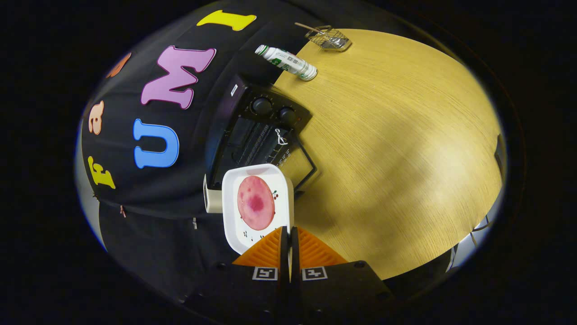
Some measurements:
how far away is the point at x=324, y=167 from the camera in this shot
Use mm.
320 millimetres
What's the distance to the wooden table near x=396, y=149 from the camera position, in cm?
20.2 centimetres
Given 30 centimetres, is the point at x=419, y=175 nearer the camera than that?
yes
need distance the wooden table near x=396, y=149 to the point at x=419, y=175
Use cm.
6.5 centimetres
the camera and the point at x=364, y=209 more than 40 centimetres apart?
no
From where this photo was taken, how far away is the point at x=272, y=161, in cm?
39.9 centimetres
